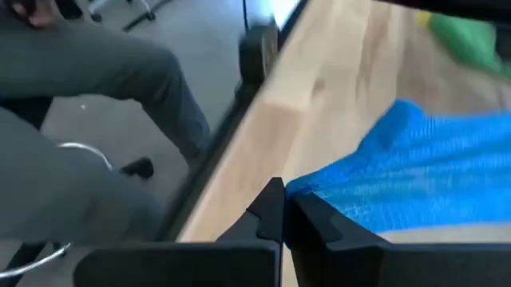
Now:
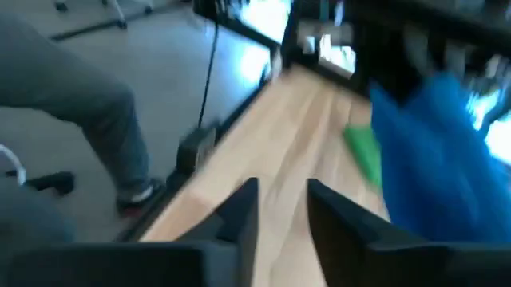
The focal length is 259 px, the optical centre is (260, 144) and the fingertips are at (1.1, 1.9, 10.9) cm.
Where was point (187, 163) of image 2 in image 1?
[253, 69]
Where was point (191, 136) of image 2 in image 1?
[251, 32]
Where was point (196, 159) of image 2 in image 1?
[263, 63]
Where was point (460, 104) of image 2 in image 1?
out of view
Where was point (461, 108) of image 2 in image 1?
out of view
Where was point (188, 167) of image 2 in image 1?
[256, 74]
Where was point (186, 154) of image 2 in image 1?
[250, 55]
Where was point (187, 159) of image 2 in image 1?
[252, 65]
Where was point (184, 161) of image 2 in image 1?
[249, 68]
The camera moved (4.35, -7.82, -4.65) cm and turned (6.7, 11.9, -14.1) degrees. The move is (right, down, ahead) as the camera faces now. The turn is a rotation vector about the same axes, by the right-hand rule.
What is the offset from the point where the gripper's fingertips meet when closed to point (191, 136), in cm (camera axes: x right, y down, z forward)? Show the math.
Match in image 1: (251, 32)
Lens distortion: small
With the camera's turn undone = (251, 32) rotated by (-6.7, -11.9, 14.1) degrees = (222, 59)
Disparity in y = 59 - 136 = -77 px
Pixels from centre = 59 - 144 = -85 px
Depth = (focal length × move down - pixels from centre × move ahead) / disparity = (259 × (-7.82) - (-85) × (-4.65)) / (-77) = (-2025.38 - 395.25) / (-77) = -2420.63 / (-77) = 31.4 cm
Right of the camera = (x - centre x) × depth / focal length = (191 - 260) × 31.4 / 259 = -8.4 cm
Down from the camera = (y - centre y) × depth / focal length = (136 - 144) × 31.4 / 259 = -1.0 cm
Offset = (right, down, depth) - fingertips = (-8.4, -1.0, 31.4) - (1.1, 1.9, 10.9) = (-9.5, -2.9, 20.5) cm
If I closed now, would that point be between the fingertips? no
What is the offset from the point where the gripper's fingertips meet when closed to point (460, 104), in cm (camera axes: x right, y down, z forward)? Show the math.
Match in image 1: out of view, so can't triangulate
Depth ≈ 13.9 cm
Right of the camera ≈ 10.9 cm
Down from the camera ≈ -2.2 cm
Offset = (right, down, depth) - fingertips = (10.9, -2.2, 13.9) - (1.1, 1.9, 10.9) = (9.8, -4.1, 3.0) cm
If I closed now, would that point be between the fingertips? no
